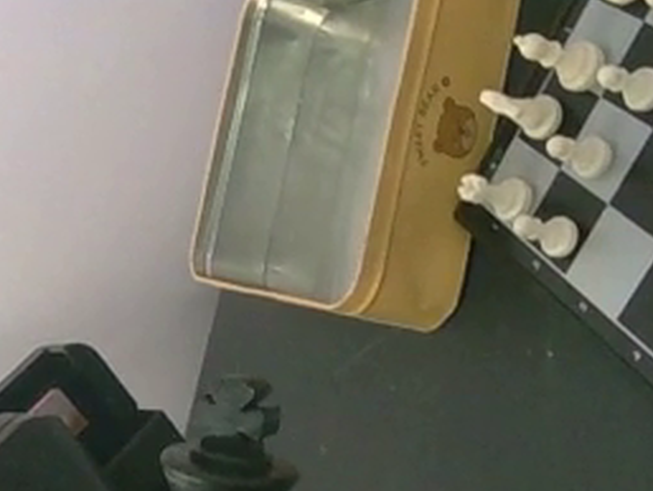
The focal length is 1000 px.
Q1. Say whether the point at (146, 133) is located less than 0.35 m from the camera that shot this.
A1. no

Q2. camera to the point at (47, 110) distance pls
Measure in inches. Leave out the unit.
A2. 26.6

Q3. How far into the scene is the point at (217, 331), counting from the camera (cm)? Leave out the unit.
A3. 67.3

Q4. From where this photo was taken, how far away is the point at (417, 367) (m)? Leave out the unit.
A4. 0.487

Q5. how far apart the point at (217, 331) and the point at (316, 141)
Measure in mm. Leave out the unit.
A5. 153

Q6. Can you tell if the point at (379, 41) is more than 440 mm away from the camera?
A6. yes

